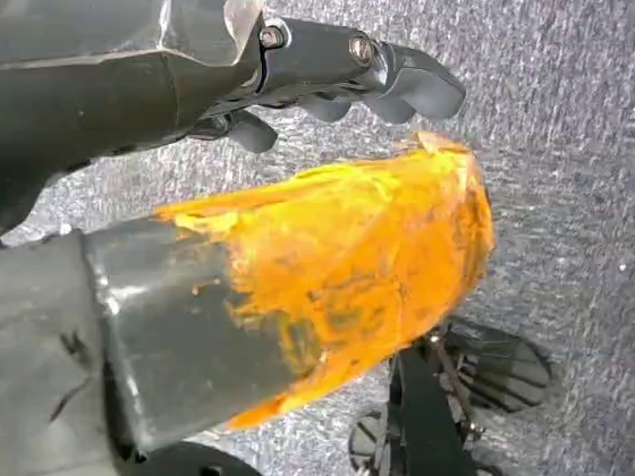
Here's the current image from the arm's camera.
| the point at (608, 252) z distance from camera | 19.1 inches. |
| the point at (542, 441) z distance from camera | 21.0 inches. |
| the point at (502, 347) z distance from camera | 21.1 inches. |
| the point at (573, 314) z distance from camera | 19.9 inches. |
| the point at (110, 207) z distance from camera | 35.5 inches. |
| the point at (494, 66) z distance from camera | 20.9 inches. |
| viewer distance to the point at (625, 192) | 18.6 inches. |
